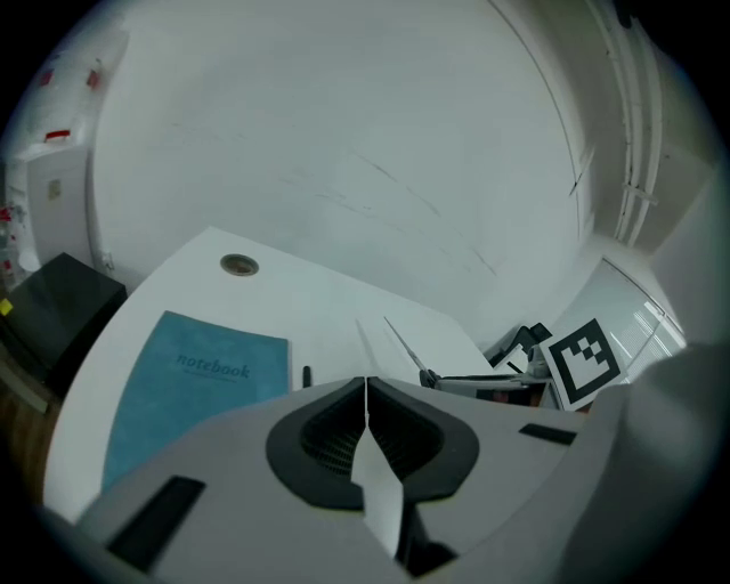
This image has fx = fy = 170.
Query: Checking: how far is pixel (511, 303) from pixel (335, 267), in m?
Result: 1.538 metres
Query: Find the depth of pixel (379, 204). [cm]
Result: 55.5 centimetres
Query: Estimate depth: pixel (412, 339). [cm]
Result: 38.3 centimetres
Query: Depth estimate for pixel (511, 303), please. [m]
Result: 1.241 metres
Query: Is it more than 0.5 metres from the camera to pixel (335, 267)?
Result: yes
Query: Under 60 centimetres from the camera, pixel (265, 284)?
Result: yes
